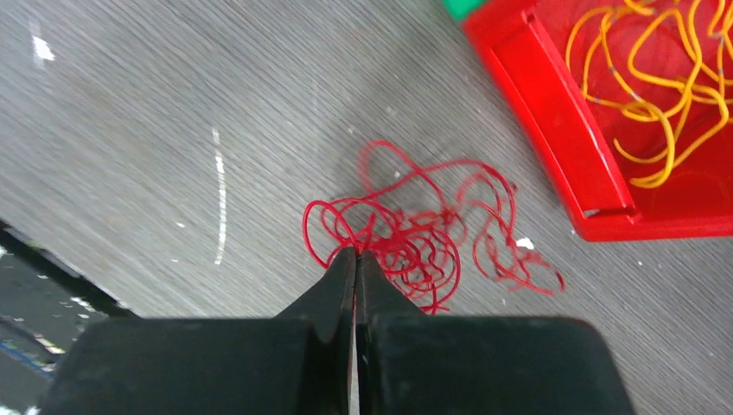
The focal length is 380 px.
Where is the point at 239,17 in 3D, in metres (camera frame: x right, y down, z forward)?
(-0.062, -0.098, 0.187)

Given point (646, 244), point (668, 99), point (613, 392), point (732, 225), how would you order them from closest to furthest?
point (613, 392) < point (732, 225) < point (668, 99) < point (646, 244)

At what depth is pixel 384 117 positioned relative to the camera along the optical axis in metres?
0.198

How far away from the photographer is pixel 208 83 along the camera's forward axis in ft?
0.643

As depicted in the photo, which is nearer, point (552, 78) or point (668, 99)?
point (552, 78)

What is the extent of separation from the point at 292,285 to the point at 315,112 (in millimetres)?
102

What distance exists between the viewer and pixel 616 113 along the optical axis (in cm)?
19.0

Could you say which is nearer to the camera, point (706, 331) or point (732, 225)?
point (732, 225)

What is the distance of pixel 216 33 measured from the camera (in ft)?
0.622

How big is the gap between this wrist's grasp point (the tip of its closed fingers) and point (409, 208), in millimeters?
70

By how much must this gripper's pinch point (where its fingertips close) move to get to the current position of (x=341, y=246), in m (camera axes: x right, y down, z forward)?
(-0.009, 0.002, 0.068)

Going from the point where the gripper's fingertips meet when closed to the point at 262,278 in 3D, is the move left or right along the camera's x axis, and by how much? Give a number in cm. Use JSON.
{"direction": "left", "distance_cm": 5.7}

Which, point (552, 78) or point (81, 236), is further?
point (81, 236)

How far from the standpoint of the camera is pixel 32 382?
0.804 feet

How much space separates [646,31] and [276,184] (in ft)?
0.661

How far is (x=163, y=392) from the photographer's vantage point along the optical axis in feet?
0.099

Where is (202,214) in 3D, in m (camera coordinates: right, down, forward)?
(-0.092, 0.002, 0.215)

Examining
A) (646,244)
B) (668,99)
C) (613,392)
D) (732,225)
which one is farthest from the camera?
(646,244)

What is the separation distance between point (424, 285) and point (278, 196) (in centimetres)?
9.9

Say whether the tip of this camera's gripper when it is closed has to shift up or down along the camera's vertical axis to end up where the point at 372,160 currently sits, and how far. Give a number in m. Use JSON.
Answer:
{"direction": "up", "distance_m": 0.046}

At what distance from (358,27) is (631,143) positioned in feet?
0.502

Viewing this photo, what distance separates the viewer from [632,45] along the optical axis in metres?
0.181

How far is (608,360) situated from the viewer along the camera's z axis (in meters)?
0.033

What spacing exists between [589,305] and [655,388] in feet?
0.253

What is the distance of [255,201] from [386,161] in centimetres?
7.7

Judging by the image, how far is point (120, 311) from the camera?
0.234m

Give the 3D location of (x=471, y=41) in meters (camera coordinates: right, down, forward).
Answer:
(0.047, -0.073, 0.160)
